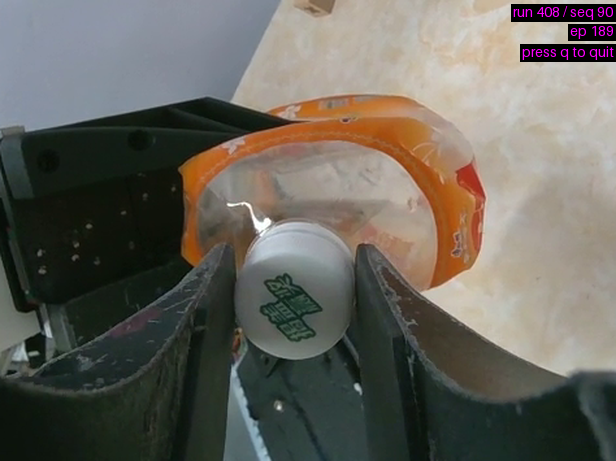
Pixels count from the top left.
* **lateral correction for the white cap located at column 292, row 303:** 0.1 cm to the left
